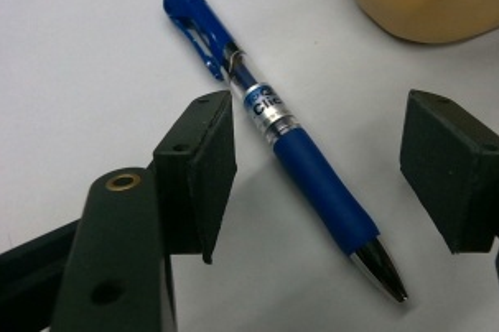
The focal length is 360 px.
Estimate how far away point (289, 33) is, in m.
0.14
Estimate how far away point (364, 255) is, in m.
0.09
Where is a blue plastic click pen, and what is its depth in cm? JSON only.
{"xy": [292, 142], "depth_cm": 10.7}
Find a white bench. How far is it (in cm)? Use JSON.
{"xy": [45, 43], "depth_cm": 14.7}
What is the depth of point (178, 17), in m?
0.14
